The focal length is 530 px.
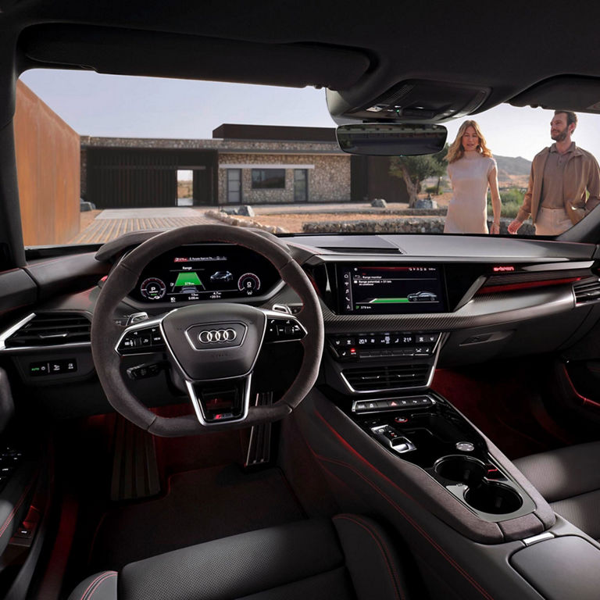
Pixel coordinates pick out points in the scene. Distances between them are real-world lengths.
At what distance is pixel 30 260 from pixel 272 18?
1321 millimetres

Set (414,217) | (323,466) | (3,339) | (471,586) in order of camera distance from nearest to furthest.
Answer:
(471,586)
(3,339)
(323,466)
(414,217)

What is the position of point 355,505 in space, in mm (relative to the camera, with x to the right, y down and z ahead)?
(192, 716, 1847)

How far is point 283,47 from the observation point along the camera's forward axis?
1528 mm

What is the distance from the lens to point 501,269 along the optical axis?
89.2 inches

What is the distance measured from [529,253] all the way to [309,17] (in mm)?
1569

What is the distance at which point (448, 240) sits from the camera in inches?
106

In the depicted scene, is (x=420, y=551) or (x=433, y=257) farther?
(x=433, y=257)

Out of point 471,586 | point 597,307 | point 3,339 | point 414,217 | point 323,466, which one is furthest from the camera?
point 414,217

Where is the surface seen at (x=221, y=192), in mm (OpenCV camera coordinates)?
(-463, -633, 3119)

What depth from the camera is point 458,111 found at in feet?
6.71

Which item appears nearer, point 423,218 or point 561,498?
point 561,498

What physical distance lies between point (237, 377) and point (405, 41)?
1057 millimetres

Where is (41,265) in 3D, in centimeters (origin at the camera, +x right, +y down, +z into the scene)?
(-94, -13, 193)

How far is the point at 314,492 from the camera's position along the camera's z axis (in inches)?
87.0

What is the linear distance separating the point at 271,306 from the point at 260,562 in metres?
0.83

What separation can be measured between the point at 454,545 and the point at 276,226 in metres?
1.68

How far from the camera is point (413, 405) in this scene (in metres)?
2.06

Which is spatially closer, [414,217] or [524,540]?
[524,540]

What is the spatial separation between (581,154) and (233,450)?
7.87 feet

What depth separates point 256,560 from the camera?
1480 millimetres

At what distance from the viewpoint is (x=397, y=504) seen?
1585mm

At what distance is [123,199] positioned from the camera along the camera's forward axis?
324 cm
